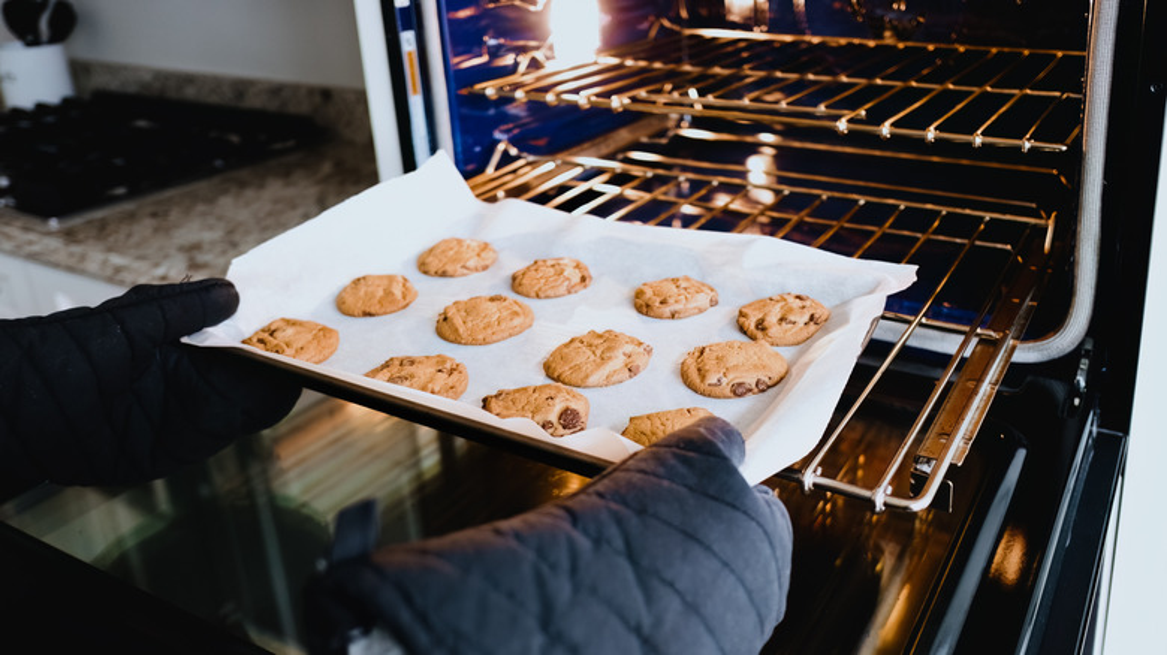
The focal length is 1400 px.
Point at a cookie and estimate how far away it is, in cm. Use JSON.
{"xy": [542, 407], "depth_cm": 87.1}
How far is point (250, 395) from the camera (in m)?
0.941
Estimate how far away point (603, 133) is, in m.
1.252
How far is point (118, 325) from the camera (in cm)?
87.9
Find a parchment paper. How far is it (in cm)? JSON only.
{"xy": [606, 304], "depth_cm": 100.3}
